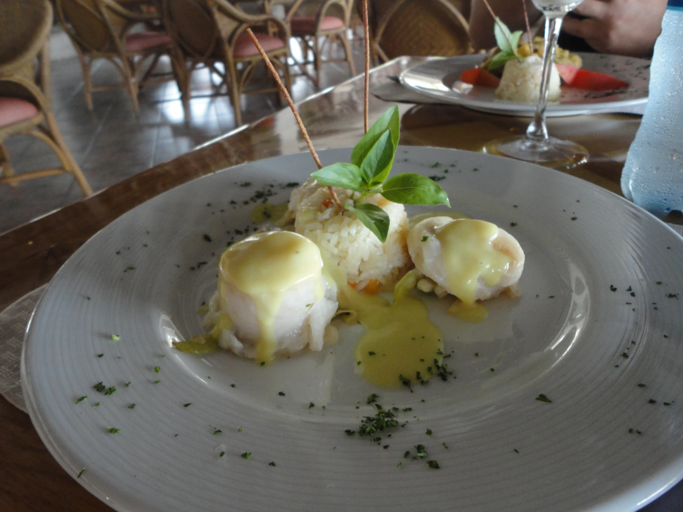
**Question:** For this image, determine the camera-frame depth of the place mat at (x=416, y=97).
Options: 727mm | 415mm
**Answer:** 727mm

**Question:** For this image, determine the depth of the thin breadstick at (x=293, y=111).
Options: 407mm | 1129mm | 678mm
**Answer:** 407mm

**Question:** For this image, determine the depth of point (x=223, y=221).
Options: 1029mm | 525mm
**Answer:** 525mm

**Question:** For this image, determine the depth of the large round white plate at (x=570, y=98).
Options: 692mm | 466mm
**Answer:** 692mm

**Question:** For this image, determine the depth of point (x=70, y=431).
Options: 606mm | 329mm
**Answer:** 329mm

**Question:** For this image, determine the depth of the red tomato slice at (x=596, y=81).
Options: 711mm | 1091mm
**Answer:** 711mm

